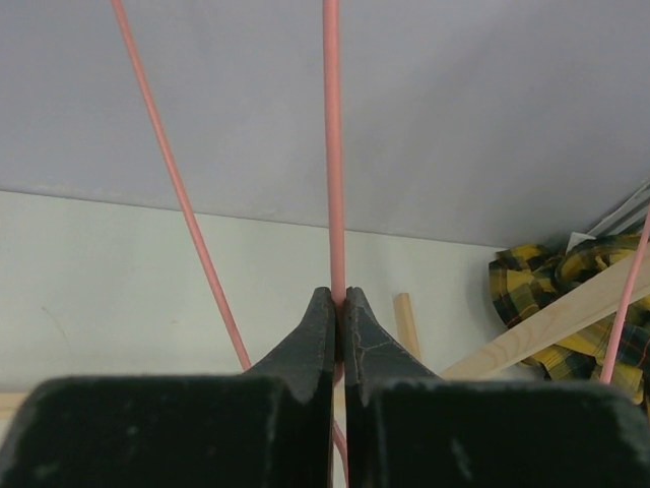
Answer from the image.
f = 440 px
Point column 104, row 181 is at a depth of 0.534 meters.
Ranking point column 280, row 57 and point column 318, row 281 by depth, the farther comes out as point column 318, row 281.
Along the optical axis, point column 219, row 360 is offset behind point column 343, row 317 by 0.379 meters.
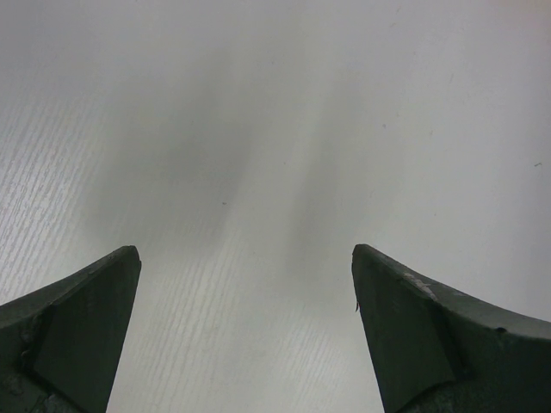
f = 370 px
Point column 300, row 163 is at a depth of 0.246 meters.
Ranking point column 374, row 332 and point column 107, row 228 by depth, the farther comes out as point column 107, row 228.
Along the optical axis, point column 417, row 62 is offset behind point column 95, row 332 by 0.174 meters.
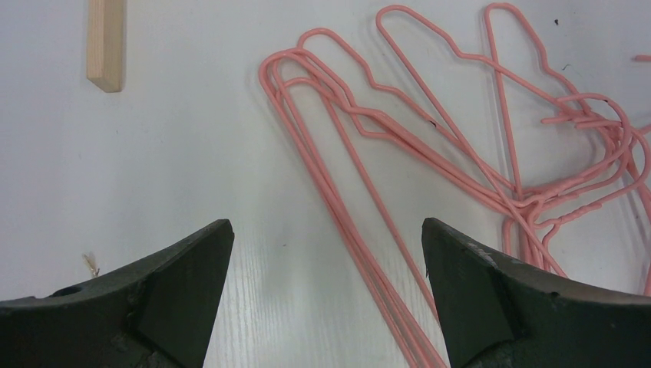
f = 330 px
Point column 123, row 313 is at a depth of 0.070 meters.
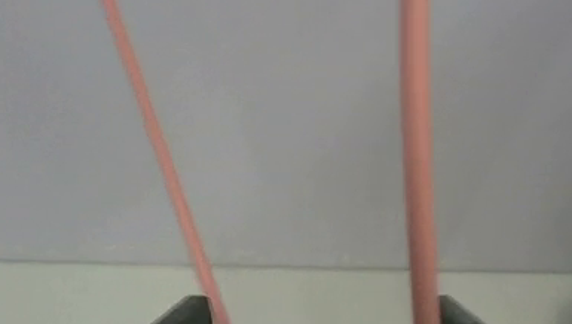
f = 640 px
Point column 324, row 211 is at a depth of 0.543 meters.
